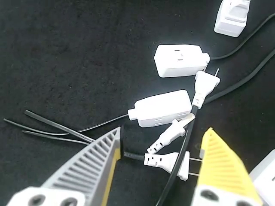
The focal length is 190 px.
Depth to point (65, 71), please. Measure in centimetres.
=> Approximately 21.8cm
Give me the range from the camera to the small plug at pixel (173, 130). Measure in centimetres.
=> Approximately 17.5cm
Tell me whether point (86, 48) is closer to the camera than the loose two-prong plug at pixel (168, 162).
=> Nope
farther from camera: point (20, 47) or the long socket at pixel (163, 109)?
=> Point (20, 47)
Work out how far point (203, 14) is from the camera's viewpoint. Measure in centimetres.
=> Approximately 24.7cm
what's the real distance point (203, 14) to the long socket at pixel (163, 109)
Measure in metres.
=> Approximately 0.151m
